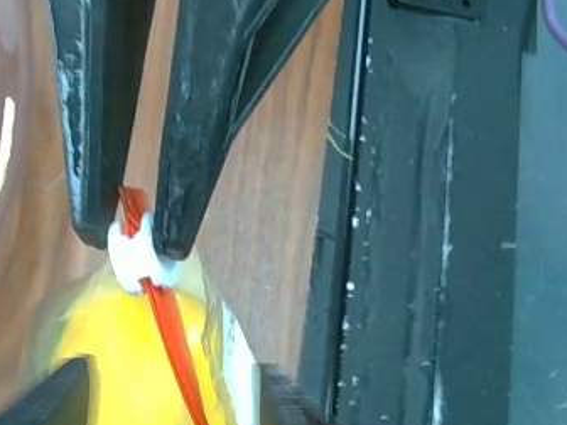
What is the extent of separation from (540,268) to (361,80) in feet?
0.563

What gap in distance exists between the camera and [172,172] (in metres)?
0.113

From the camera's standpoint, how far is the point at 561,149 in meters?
0.479

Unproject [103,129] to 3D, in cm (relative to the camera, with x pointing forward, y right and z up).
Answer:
(11.1, -3.1, 1.4)

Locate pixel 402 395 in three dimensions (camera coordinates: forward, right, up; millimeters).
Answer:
(401, 71, -111)

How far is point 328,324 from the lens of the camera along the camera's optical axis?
405 mm

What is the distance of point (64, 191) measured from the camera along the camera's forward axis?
38.1cm

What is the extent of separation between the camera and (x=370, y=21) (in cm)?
47.4

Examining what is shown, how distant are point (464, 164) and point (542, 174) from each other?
0.186 feet

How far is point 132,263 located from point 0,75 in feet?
1.044

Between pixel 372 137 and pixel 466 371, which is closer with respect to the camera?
pixel 466 371

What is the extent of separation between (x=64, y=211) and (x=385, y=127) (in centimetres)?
21.6

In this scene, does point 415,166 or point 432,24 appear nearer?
point 415,166

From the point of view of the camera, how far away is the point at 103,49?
106 mm

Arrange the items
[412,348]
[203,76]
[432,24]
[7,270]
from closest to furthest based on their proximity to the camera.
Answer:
[203,76] < [7,270] < [412,348] < [432,24]

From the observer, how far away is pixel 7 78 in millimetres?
390

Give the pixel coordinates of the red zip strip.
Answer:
[191,397]

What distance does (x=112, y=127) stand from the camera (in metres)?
0.116
